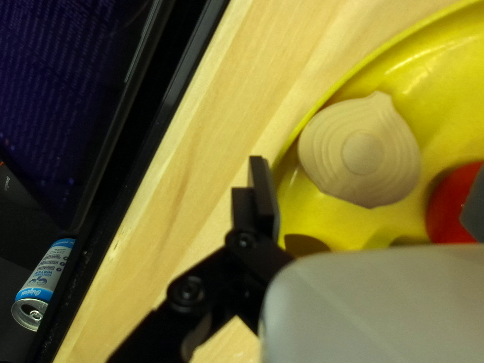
the onion slice grip opening	2.0 in
the can distance to camera	17.4 in
the onion slice camera depth	6.6 in
